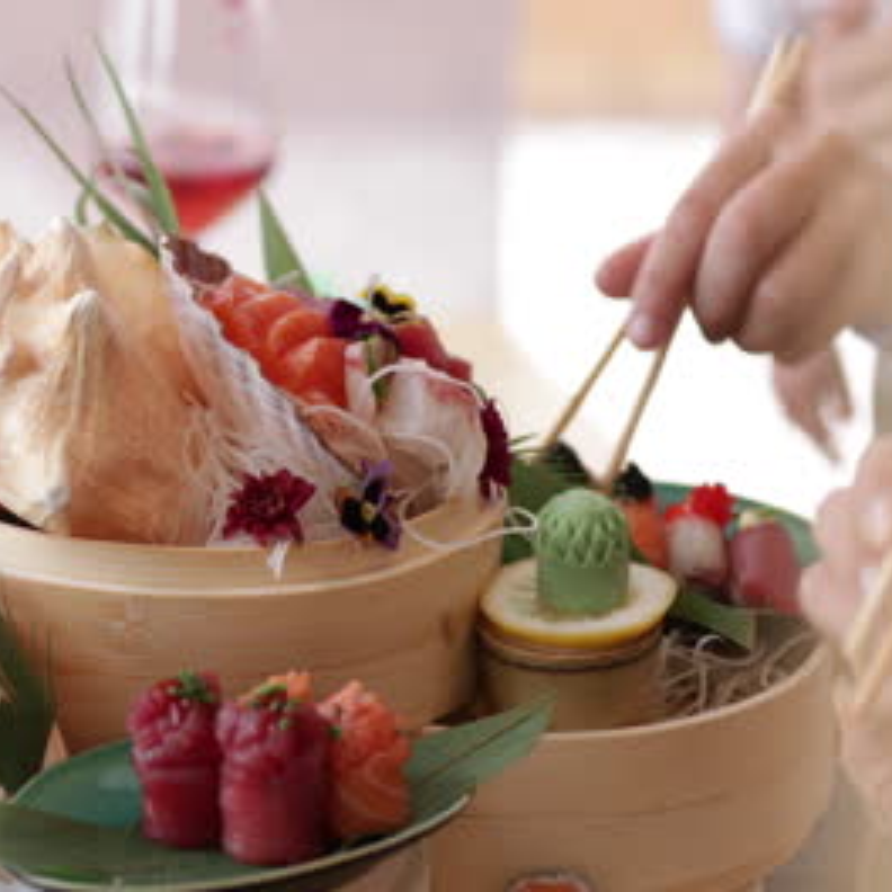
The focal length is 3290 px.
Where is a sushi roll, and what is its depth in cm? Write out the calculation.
Pixel: (275, 778)
Opposite edges: (271, 684), (275, 863)
Apparent size = √((275 - 271)² + (863 - 684)²) = 179 px
Physical size ≈ 6.0 cm
Depth = focal length · physical size / apparent size = 3290 · 6.0 / 179 = 110.3 cm
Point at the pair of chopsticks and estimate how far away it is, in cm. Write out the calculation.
Pixel: (758, 103)
Opposite edges: (599, 488), (799, 35)
Apparent size = √((799 - 599)² + (488 - 35)²) = 495 px
Physical size ≈ 21.2 cm
Depth = focal length · physical size / apparent size = 3290 · 21.2 / 495 = 140.9 cm
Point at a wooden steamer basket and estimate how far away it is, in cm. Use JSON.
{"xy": [241, 613], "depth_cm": 120.6}
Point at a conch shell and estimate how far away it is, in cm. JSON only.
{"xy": [28, 373], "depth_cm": 121.8}
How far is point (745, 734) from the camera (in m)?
1.247
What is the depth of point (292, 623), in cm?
121.2
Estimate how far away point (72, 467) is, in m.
1.203
